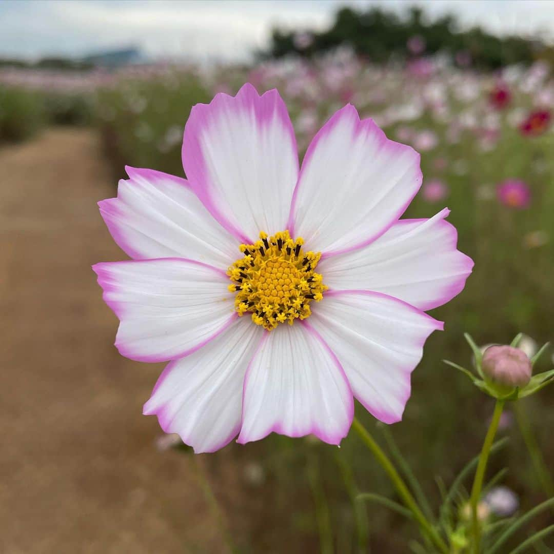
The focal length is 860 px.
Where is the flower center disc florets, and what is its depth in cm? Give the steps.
Pixel: (276, 279)
Edge pixels: (253, 320), (302, 241)
Span in pixels = sqrt((302 - 253)**2 + (320 - 241)**2) = 93 px
Actual span ~ 1.8 cm
Distance = focal length * actual span / span in pixels = 860 * 1.8 / 93 = 16.6 cm
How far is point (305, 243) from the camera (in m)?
0.167
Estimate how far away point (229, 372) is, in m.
0.156
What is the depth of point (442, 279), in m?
0.149
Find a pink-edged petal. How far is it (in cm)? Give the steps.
Pixel: (243, 159)
Edge pixels: (228, 95), (256, 239)
Span in pixels = sqrt((256 - 228)**2 + (239 - 95)**2) = 147 px
Actual span ~ 2.7 cm
Distance = focal length * actual span / span in pixels = 860 * 2.7 / 147 = 15.8 cm
